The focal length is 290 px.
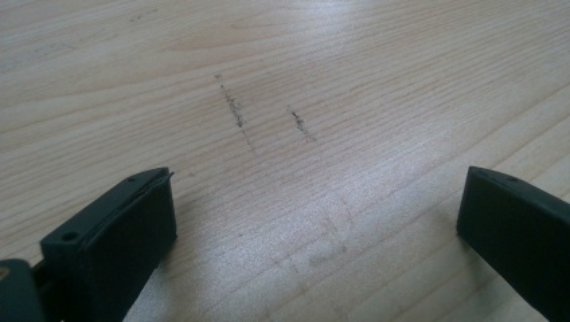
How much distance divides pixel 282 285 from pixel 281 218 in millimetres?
21

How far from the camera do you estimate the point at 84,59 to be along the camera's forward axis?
13.1 centimetres

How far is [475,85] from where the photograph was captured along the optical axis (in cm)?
12.3

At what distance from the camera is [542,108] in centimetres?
11.7

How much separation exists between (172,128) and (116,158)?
2.3 centimetres

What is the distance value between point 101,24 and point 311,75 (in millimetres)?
106

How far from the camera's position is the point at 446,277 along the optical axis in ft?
0.29

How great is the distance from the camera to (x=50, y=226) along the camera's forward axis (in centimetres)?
9.8

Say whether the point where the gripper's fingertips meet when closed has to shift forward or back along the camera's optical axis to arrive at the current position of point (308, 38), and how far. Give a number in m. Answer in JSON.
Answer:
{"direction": "forward", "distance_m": 0.022}

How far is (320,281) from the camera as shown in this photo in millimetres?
90

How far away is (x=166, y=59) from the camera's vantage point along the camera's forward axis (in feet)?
0.43

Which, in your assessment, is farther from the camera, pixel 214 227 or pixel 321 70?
pixel 321 70

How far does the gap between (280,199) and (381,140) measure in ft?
0.15

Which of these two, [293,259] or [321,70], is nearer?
[293,259]

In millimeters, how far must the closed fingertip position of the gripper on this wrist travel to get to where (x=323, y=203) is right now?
15

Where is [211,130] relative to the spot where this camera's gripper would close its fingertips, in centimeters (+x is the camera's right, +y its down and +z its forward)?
(-3.8, -1.9, 0.0)

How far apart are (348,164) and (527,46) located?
106mm

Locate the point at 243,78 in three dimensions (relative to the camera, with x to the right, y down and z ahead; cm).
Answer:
(-1.8, -3.6, 12.5)

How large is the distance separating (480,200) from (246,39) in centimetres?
11.3

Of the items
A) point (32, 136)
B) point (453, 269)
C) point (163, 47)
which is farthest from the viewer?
point (163, 47)

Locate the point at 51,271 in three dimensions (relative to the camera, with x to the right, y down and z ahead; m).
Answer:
(-0.042, 0.020, 0.052)

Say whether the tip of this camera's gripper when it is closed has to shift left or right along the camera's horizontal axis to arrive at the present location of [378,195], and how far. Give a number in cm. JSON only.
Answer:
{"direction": "right", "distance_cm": 2.3}

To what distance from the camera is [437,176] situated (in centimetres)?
10.4

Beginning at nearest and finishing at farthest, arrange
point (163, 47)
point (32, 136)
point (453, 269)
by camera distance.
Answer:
1. point (453, 269)
2. point (32, 136)
3. point (163, 47)

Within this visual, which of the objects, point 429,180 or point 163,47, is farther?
point 163,47

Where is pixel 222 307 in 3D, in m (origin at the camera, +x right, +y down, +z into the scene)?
(-0.019, 0.044, 0.087)

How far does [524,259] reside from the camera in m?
0.07
